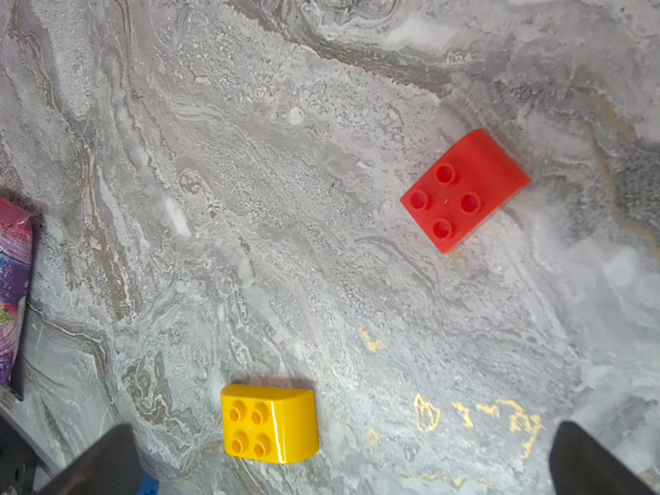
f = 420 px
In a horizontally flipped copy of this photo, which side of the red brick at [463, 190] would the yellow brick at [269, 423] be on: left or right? Right.
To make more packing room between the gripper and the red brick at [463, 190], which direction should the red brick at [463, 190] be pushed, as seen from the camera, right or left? Right.
